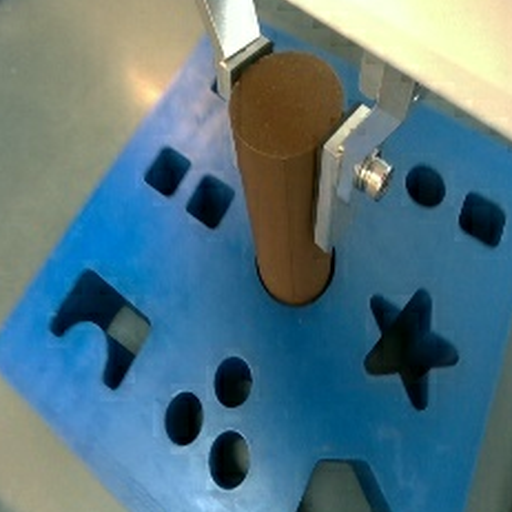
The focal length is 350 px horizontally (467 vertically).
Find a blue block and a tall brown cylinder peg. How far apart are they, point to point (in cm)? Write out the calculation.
Blue block: pixel (167, 247), depth ≈ 19.3 cm
Tall brown cylinder peg: pixel (284, 109), depth ≈ 11.6 cm
Difference in the image plane ≈ 7.0 cm
Depth difference = 19.3 - 11.6 = 7.7 cm
Total distance = sqrt(difference in the image plane^2 + depth difference^2) = sqrt(7.0^2 + 7.7^2) = 10.4 cm
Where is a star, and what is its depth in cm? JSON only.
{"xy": [408, 346], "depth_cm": 20.2}
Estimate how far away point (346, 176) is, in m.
0.109
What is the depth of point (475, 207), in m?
0.201
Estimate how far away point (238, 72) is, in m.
0.127
